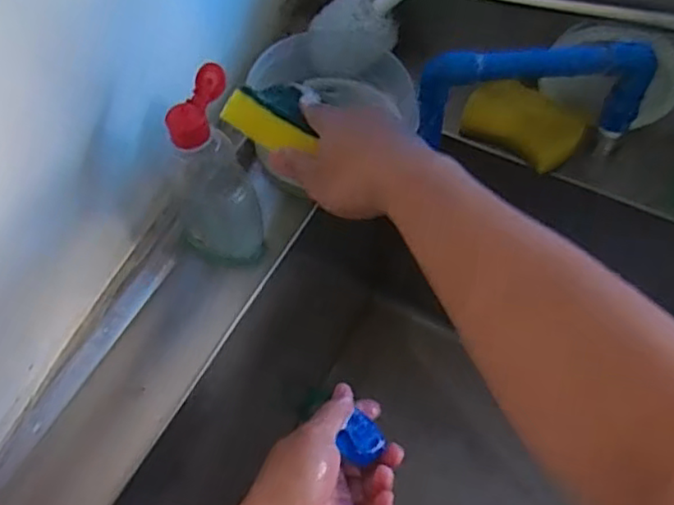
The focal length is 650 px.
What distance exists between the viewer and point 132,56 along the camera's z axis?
17.87 inches

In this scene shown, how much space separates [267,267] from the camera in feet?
1.774

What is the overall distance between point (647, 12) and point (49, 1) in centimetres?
43.5

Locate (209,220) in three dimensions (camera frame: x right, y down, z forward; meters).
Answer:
(-0.103, -0.026, 0.525)

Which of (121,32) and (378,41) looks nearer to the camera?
(121,32)

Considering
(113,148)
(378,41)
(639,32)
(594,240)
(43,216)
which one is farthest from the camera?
(594,240)

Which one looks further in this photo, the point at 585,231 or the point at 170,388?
the point at 585,231

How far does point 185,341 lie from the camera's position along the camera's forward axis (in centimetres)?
51.2

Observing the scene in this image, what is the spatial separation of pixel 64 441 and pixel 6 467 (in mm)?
41

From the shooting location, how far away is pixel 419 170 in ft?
1.174

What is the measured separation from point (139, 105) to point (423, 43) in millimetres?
286

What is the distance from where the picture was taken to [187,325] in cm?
52.1

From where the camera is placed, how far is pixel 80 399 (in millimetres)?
484

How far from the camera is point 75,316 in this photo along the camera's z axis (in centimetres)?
49.7

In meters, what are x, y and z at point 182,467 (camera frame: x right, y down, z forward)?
(-0.127, 0.177, 0.533)

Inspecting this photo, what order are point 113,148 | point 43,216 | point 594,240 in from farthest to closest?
point 594,240 > point 113,148 > point 43,216

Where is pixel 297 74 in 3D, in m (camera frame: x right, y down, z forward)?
(-0.036, -0.163, 0.593)

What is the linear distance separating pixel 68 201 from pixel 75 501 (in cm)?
20.6

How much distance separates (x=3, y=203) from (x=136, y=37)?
14.6 centimetres

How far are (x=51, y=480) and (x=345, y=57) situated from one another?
424 mm

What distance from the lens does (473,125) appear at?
58.7cm

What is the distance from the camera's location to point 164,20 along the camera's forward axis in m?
0.472

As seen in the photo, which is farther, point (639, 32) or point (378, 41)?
point (378, 41)
